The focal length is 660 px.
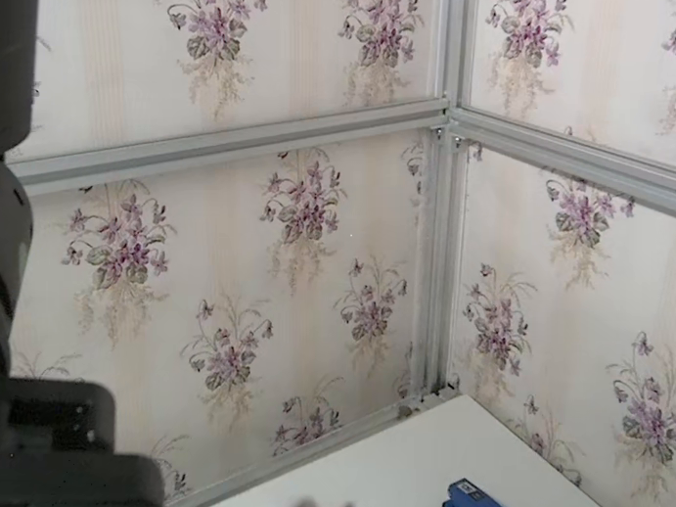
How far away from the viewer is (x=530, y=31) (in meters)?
0.755

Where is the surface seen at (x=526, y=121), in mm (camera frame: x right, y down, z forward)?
(229, -151, 793)

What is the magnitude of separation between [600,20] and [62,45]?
1.801 feet

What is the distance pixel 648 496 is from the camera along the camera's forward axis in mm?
768

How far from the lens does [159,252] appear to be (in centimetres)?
73.9

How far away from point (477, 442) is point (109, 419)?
82.6cm

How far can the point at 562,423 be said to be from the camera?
848mm

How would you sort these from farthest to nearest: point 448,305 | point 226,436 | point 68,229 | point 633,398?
point 448,305 → point 226,436 → point 633,398 → point 68,229

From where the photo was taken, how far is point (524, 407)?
2.935ft

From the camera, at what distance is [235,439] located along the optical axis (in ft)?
2.904

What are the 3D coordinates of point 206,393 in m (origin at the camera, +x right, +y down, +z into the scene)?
(-0.163, 0.158, 0.837)

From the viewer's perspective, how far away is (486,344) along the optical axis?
93.3 cm

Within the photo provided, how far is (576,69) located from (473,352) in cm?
40.4

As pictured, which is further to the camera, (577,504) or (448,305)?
(448,305)

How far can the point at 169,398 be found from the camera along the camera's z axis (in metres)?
0.811

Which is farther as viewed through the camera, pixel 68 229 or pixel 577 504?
pixel 577 504

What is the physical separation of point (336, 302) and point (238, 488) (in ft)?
0.813

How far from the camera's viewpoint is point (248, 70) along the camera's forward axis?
28.22 inches

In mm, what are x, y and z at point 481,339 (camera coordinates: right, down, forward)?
(199, 106, 940)

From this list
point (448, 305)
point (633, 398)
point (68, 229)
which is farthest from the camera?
point (448, 305)

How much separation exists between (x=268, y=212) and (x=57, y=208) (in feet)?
0.799

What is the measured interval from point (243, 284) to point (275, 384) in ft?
0.499

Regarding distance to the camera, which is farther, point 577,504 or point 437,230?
point 437,230
